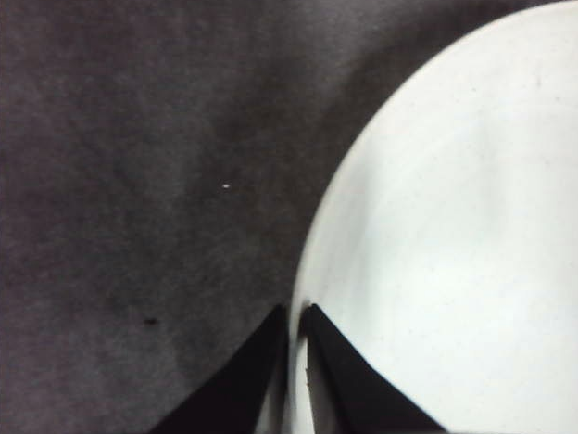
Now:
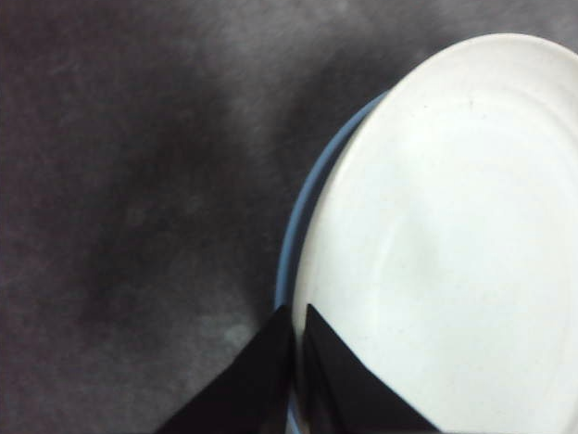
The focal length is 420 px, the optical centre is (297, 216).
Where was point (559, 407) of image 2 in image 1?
out of view
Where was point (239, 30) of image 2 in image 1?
out of view
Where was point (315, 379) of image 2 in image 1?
on the gripper
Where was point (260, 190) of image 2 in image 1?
out of view
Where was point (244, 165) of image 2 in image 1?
out of view
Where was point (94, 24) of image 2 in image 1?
out of view
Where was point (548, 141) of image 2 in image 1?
out of view
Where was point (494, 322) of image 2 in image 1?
out of view
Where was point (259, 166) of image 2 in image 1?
out of view
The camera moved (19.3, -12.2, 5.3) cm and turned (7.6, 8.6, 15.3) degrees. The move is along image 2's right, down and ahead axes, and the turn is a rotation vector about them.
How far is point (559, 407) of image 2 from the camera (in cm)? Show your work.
In image 1: out of view, so can't triangulate
Estimated depth ≈ 20.5 cm
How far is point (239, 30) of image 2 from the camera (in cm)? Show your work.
In image 1: out of view, so can't triangulate
Estimated depth ≈ 17.3 cm
